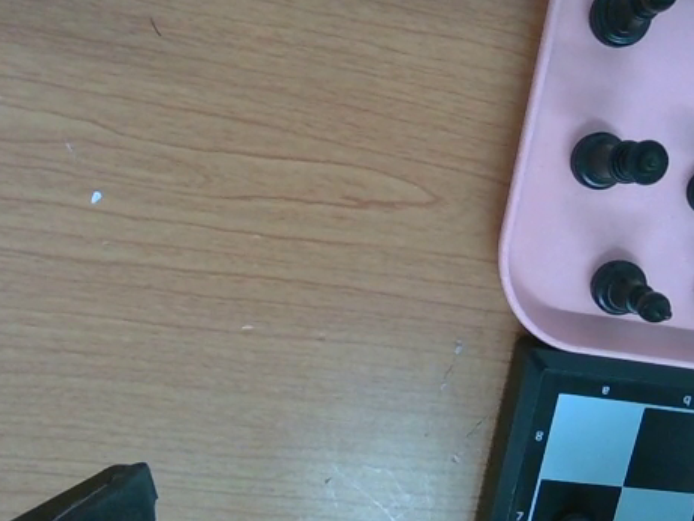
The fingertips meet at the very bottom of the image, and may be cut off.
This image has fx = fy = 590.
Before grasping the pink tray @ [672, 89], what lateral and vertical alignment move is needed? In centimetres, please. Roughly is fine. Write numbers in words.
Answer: Right by eight centimetres and up by five centimetres.
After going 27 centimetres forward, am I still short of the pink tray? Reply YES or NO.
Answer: NO.
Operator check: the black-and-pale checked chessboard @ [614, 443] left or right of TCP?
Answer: Right.
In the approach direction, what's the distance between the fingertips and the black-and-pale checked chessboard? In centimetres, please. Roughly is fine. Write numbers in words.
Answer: Nine centimetres.
